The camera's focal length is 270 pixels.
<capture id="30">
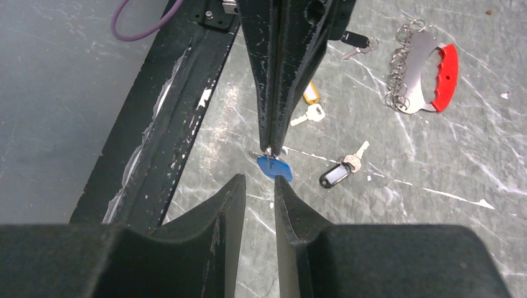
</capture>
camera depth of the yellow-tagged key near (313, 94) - 408 mm
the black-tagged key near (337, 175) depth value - 377 mm
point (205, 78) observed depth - 418 mm
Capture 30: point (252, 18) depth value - 119 mm
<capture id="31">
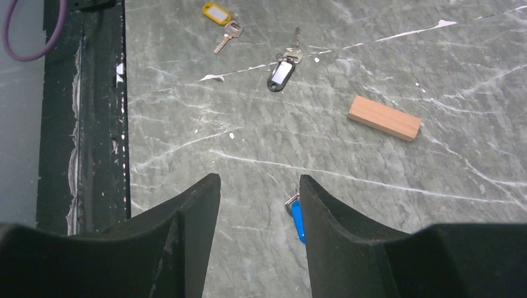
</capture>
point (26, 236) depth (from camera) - 36 mm
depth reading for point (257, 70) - 346 mm
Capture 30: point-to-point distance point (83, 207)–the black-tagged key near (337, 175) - 350 mm
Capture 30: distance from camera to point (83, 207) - 362 mm
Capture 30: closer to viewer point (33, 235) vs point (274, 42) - Point (33, 235)
